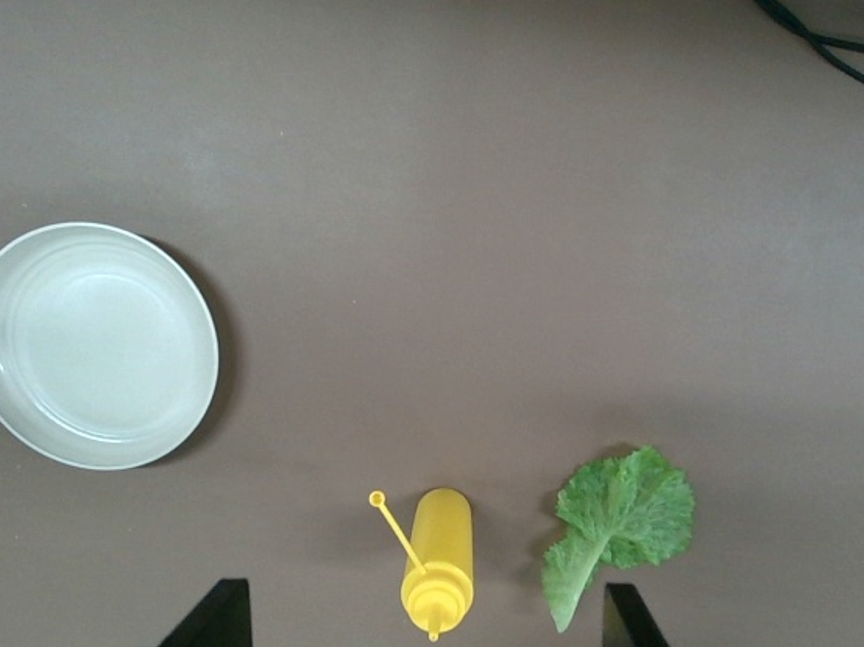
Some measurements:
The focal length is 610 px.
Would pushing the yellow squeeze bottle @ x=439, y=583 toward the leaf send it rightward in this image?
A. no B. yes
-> B
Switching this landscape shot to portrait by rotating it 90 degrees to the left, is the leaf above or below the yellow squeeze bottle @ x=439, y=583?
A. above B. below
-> A
